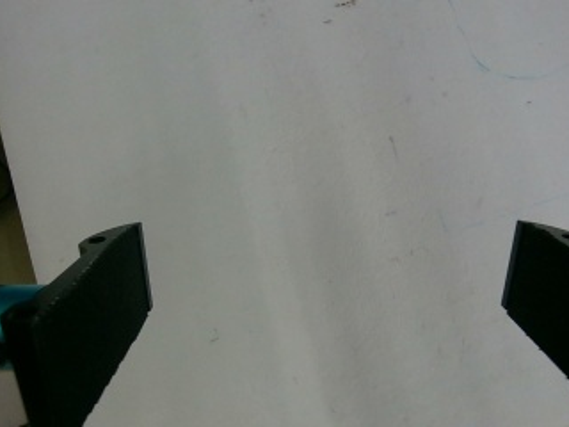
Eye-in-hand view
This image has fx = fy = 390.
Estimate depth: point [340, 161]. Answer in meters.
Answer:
0.234
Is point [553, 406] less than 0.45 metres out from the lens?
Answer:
Yes
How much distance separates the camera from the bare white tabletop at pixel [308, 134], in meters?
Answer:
0.236
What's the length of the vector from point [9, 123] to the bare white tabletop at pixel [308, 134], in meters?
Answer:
0.195
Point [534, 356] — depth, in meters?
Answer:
0.219
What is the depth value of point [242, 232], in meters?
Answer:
0.235
